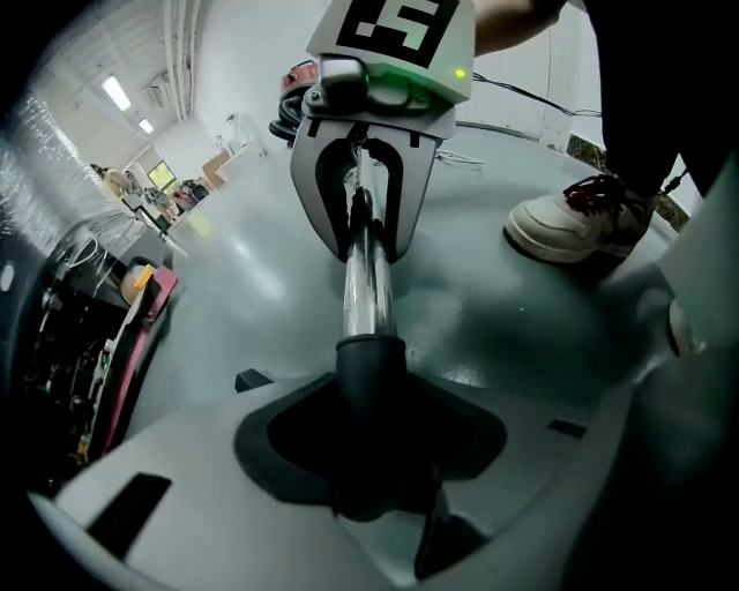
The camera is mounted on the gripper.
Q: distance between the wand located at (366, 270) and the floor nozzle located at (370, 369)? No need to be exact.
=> 0.07 meters or so.
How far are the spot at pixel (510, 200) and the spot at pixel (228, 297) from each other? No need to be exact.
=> roughly 0.52 meters
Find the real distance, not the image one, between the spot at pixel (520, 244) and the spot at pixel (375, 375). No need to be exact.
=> About 0.23 meters.
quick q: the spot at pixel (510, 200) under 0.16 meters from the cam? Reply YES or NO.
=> NO.
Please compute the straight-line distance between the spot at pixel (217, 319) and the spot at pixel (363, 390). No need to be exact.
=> Approximately 0.28 meters.
